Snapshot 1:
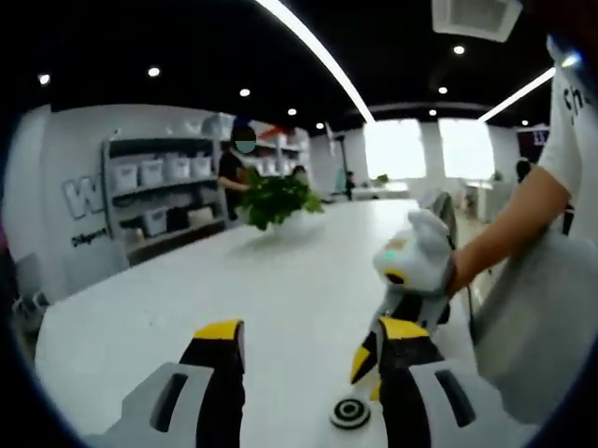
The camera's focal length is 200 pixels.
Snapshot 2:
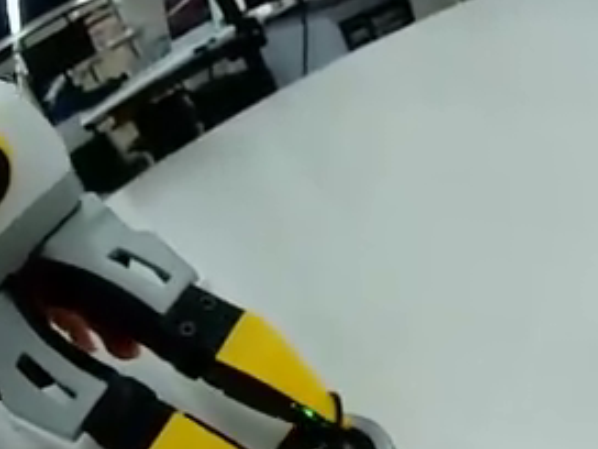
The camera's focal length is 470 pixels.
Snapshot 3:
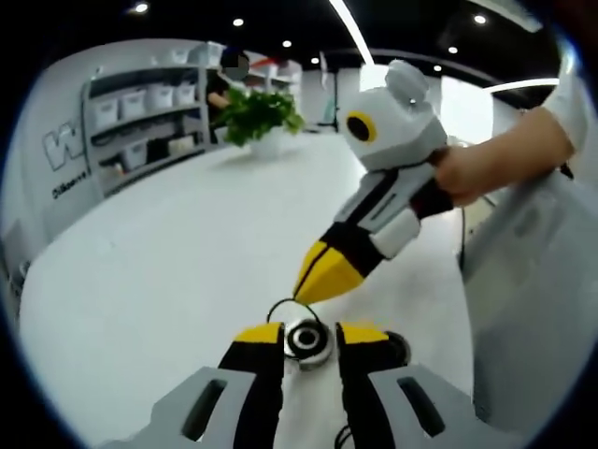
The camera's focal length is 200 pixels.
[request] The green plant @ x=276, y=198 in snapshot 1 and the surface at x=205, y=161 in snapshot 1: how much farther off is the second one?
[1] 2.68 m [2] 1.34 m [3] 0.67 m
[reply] [2] 1.34 m
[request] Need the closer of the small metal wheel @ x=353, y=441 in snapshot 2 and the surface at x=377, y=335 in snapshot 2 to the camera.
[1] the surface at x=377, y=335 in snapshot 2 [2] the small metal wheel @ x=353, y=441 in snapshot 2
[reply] [2] the small metal wheel @ x=353, y=441 in snapshot 2
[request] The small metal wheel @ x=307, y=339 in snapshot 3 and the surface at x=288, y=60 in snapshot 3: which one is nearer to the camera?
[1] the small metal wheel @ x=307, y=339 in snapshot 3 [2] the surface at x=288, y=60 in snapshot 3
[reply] [1] the small metal wheel @ x=307, y=339 in snapshot 3
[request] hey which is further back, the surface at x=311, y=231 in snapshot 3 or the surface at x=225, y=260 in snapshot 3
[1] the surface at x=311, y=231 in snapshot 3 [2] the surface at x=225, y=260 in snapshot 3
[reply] [1] the surface at x=311, y=231 in snapshot 3
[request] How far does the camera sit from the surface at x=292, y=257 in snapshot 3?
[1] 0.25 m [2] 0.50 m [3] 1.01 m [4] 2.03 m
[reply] [1] 0.25 m
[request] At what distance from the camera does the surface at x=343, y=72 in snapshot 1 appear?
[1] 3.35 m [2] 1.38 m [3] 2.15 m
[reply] [3] 2.15 m
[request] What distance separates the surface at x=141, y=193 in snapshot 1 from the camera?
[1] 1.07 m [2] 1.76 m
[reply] [2] 1.76 m
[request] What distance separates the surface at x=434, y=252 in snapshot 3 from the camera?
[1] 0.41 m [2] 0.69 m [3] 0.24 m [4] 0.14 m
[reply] [3] 0.24 m
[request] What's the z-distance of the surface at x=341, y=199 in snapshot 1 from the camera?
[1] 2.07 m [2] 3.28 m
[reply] [1] 2.07 m
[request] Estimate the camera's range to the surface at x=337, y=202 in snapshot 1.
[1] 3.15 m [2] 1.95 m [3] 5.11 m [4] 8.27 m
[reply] [2] 1.95 m
